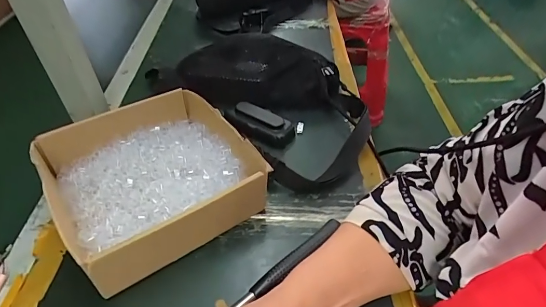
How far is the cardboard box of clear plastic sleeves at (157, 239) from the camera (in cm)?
43.2
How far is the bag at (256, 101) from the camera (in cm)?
54.5
